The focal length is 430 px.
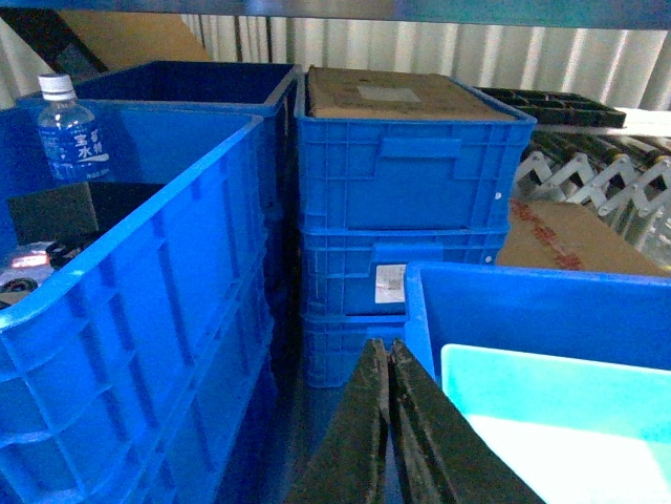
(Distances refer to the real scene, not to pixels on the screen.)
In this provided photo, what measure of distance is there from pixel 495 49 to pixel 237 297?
4.575 ft

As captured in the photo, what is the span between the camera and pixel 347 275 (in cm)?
63.6

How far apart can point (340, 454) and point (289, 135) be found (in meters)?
0.67

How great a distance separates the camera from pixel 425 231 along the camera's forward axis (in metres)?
0.61

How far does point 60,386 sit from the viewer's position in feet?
0.70

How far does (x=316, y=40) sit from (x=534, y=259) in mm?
1048

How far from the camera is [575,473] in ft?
1.48

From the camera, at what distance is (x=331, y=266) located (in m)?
0.63

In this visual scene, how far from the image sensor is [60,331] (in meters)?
0.21

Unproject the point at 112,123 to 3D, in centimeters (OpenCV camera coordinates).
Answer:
(-30.6, -18.2, 56.0)

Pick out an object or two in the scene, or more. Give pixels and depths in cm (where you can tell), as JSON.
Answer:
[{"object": "water bottle", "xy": [73, 130]}, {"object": "tub", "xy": [524, 316]}, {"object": "blue box", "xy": [556, 390], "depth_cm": 47.3}]

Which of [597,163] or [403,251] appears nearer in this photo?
[403,251]

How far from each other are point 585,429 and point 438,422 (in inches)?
20.70

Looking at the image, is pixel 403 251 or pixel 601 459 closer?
pixel 601 459

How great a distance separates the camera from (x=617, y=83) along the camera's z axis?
148.1cm

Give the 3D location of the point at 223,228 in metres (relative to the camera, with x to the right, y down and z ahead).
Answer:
(-0.121, -0.033, 0.427)

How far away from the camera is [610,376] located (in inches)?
17.96

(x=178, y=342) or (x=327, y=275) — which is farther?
(x=327, y=275)
